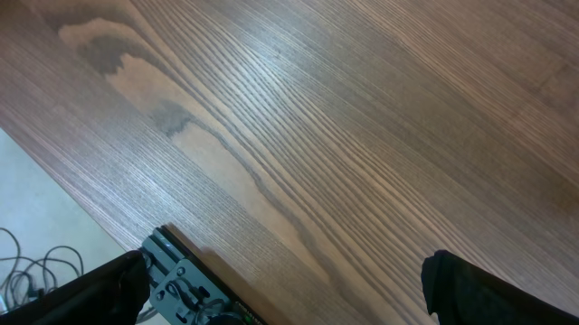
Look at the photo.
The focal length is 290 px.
Input: For this image, determine the depth of the spot at pixel (248, 102).
Output: 36 cm
Input: For this image, determine the depth of the spot at pixel (305, 85).
Output: 36 cm
Input: For this image, determine the depth of the spot at pixel (237, 107).
Output: 37 cm
Input: For this image, determine the depth of the spot at pixel (454, 38).
Output: 35 cm
Input: For this image, determine the depth of the spot at pixel (65, 125).
Output: 38 cm
